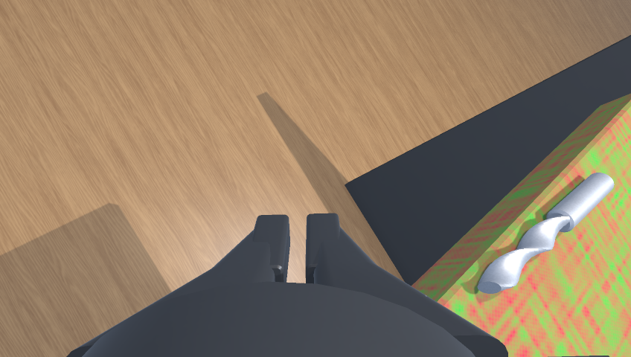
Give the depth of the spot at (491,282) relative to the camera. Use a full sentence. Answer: The camera sees the spot at (491,282) at a depth of 0.14 m.
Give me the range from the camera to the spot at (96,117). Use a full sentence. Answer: From where the picture was taken, the spot at (96,117) is about 0.92 m away.
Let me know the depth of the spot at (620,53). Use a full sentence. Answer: The spot at (620,53) lies at roughly 0.49 m from the camera.
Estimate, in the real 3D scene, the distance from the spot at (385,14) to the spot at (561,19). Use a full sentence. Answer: The spot at (561,19) lies at a distance from the spot at (385,14) of about 1.19 m.
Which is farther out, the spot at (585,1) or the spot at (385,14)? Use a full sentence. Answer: Given the spot at (585,1) and the spot at (385,14), the farther one from the lens is the spot at (585,1).
